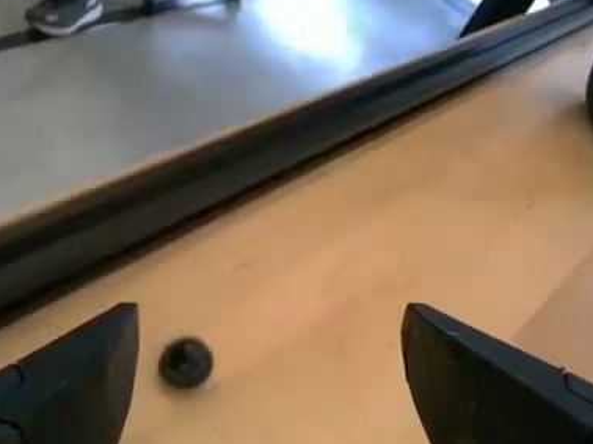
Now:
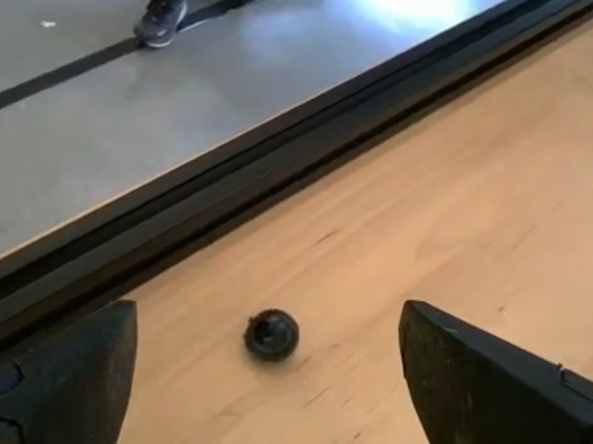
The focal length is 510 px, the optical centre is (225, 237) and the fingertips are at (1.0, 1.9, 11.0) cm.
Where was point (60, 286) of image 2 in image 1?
out of view
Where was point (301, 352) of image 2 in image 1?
[213, 380]
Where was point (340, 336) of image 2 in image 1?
[250, 365]
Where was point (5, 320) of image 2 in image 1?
out of view
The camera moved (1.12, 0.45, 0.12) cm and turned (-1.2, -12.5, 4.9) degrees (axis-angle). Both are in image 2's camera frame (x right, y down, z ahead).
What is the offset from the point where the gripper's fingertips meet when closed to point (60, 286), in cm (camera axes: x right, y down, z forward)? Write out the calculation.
Match in image 1: out of view, so can't triangulate
Depth by eye ≈ 14.2 cm
Right of the camera = (x - centre x) · depth / focal length = (60 - 225) · 14.2 / 510 = -4.6 cm
Down from the camera = (y - centre y) · depth / focal length = (286 - 237) · 14.2 / 510 = 1.4 cm
From the fingertips = (right, down, depth) - fingertips = (-4.6, 1.4, 14.2) - (1.0, 1.9, 11.0) = (-5.6, -0.5, 3.2) cm
Would the fingertips close on that exact spot? no
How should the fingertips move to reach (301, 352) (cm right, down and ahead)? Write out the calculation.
Match in image 1: (213, 380)
Lens distortion: small
Corrected for the turn = (213, 380) rotated by (1.2, 12.5, -4.9) degrees = (337, 367)
Disparity in x = 337 - 301 = 36 px
Pixels from centre = 337 - 225 = 112 px
Depth = (focal length · move right - pixels from centre · move ahead) / disparity = (510 · 1.12 - 112 · 0.12) / 36 = (571.2 - 13.44) / 36 = 557.76 / 36 = 15.5 cm
Right of the camera = (x - centre x) · depth / focal length = (301 - 225) · 15.5 / 510 = 2.3 cm
Down from the camera = (y - centre y) · depth / focal length = (352 - 237) · 15.5 / 510 = 3.5 cm
From the fingertips = (right, down, depth) - fingertips = (2.3, 3.5, 15.5) - (1.0, 1.9, 11.0) = (1.3, 1.6, 4.5) cm
Would the fingertips close on that exact spot? no
